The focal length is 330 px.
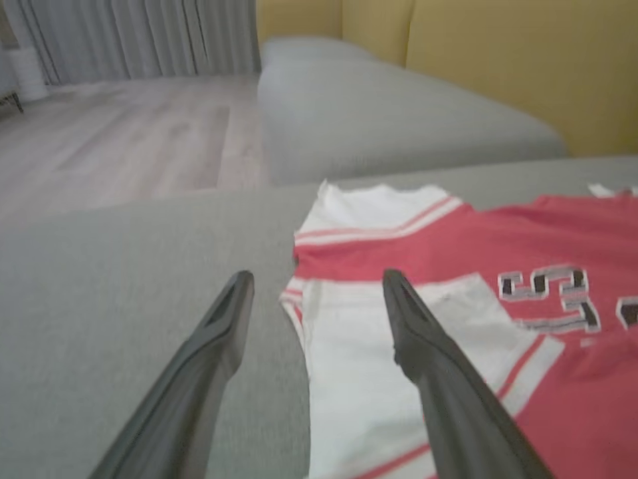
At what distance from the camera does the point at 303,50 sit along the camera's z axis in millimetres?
1876

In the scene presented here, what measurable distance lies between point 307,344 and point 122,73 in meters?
3.82

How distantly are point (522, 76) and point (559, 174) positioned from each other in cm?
60.0

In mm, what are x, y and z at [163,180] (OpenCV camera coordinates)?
(-618, -234, 1287)

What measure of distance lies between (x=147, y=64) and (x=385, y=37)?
8.166ft

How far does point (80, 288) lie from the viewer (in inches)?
9.86

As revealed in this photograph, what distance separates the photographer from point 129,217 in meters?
0.35

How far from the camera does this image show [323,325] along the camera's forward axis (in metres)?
0.21

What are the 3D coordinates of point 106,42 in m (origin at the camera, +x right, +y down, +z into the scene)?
(-1.943, -1.803, 2.940)

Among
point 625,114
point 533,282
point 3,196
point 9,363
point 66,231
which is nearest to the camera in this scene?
point 9,363

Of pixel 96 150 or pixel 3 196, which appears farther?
pixel 96 150

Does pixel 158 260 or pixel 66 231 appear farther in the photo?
pixel 66 231

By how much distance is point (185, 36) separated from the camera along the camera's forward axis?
9.984 ft

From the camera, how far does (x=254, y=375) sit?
0.18 metres

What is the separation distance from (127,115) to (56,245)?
2157 mm

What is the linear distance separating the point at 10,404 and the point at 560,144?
0.94m

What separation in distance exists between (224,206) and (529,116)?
764 millimetres

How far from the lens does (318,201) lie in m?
0.35

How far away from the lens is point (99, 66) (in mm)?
3019

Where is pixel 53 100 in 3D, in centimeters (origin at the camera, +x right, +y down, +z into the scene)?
(-205.3, -107.6, 245.6)

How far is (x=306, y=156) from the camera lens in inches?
26.48

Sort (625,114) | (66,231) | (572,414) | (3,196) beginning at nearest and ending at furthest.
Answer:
(572,414), (66,231), (625,114), (3,196)

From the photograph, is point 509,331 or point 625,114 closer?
point 509,331
